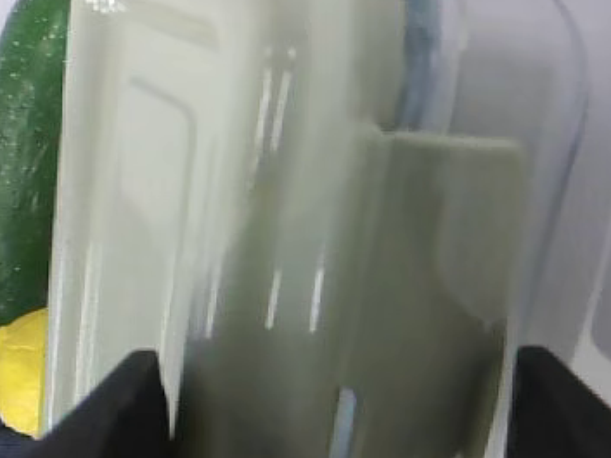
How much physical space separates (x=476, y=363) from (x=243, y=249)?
0.031 meters

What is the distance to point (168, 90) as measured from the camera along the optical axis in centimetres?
12.5

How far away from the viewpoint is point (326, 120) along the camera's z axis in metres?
0.089

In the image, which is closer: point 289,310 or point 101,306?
point 289,310

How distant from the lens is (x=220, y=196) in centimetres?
10.4

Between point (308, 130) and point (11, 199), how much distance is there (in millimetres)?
251

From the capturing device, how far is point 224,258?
0.103 m

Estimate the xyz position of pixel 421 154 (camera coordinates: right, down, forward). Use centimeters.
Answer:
(1.2, -0.8, 8.7)

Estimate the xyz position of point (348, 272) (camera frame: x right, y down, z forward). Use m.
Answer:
(0.005, 0.005, 0.091)

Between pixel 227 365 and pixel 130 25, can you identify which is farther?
pixel 130 25

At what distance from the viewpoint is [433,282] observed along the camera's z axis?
0.306 feet

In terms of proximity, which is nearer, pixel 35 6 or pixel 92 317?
pixel 92 317

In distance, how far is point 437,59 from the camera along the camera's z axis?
88 mm

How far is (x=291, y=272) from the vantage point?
0.312 feet

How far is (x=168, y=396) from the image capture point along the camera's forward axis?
0.382 feet

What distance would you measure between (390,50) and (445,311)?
0.099ft

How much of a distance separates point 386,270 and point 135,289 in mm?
61
